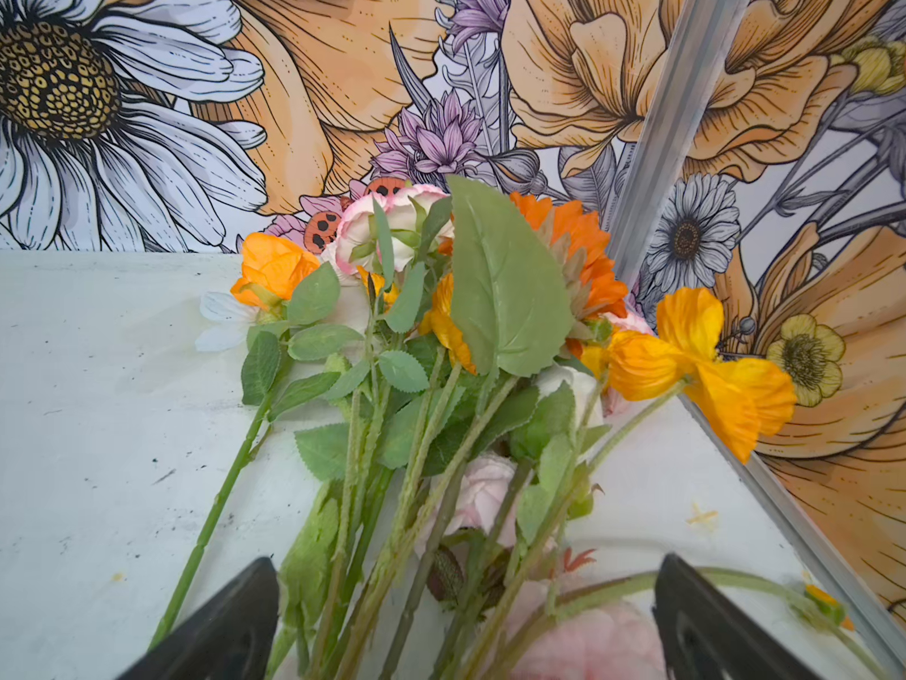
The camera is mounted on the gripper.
The pink bloom at x=603, y=645 is not as close as the stem at x=240, y=461 to which side edge of the photo, left or right?
=> left
Imagine arms parked at each side of the frame. Which arm, right or left, would need to stretch more to reach the pink bloom at x=603, y=645?
=> left
For the stem at x=240, y=461 and the pink bloom at x=603, y=645 to be equally far from the camera by moving only the pink bloom at x=603, y=645, should the pink bloom at x=603, y=645 go toward the camera or away from the camera?
=> away from the camera
Cropping slivers off the image's upper edge, which object is lost sooner, the stem at x=240, y=461 or the pink bloom at x=603, y=645?
=> the stem
Moving straight at a fixed speed, which of the stem at x=240, y=461 or the pink bloom at x=603, y=645 would take the camera more seconds to touch?
=> the stem
The stem at x=240, y=461 would fall on which page of a book spread, left or right, if the image is printed as-is?
=> left
